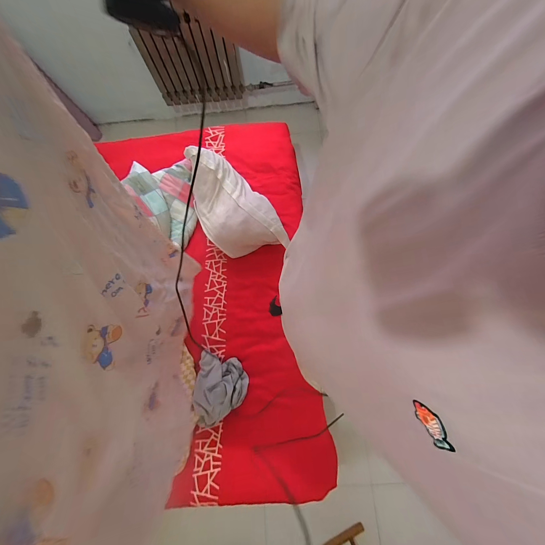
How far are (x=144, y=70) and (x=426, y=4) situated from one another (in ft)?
6.890

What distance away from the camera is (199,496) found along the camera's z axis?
953 millimetres

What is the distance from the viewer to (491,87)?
155mm

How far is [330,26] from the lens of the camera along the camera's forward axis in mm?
248

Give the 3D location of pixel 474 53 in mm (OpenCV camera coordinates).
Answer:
(139, -150, 163)

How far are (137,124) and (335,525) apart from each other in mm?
3185

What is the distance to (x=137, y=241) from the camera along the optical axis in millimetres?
579

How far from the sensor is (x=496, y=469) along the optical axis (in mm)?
150

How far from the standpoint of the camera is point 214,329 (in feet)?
3.666

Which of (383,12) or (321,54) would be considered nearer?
(383,12)

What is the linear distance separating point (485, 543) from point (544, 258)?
20.1cm

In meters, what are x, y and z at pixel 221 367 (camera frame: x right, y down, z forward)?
(-0.225, 0.418, 1.049)

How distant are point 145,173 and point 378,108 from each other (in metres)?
1.245

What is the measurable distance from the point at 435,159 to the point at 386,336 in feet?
0.473

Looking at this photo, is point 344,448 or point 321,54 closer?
point 321,54

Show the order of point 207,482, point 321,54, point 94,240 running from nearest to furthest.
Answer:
point 321,54
point 94,240
point 207,482

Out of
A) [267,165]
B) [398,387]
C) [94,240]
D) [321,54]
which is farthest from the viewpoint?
[267,165]

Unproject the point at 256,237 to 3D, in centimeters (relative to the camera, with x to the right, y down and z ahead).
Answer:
(-7.3, -16.2, 109.5)

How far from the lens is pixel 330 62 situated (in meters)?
0.265

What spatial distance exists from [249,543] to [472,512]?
6.073ft

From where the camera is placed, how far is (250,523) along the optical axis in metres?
1.417

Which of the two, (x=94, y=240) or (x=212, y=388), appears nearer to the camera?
(x=94, y=240)

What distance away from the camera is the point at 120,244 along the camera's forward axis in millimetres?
492
